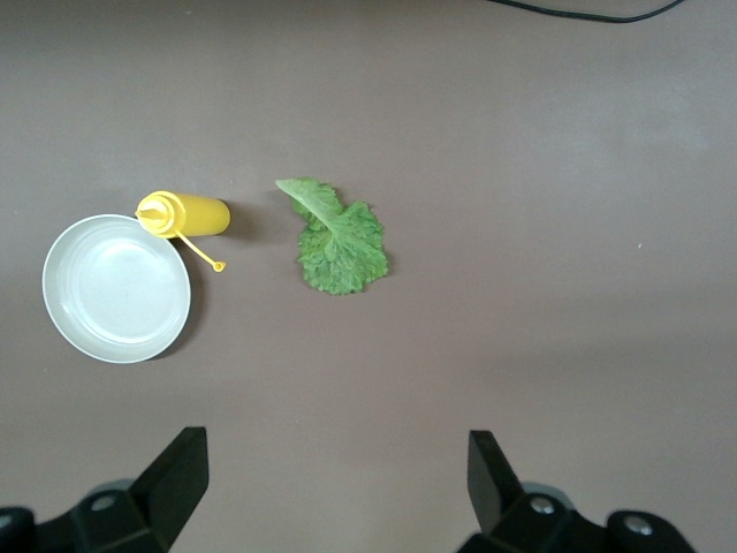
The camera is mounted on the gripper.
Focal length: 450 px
Query: Where along the depth axis is pixel 441,36, counting from the camera?
Result: The depth is 54.3cm.
Query: Where along the depth axis is pixel 339,331, counting from the camera?
Result: The depth is 60.1cm.
Query: Where along the depth axis is pixel 157,304, counting from the camera?
Result: The depth is 59.7cm.
Query: Where along the depth axis is pixel 583,349, counting from the camera?
Result: The depth is 59.0cm.
Query: Where along the depth axis is pixel 446,99, counting from the camera?
Result: The depth is 55.4cm.
Query: Where along the depth axis is pixel 63,181, counting from the camera?
Result: The depth is 58.7cm.
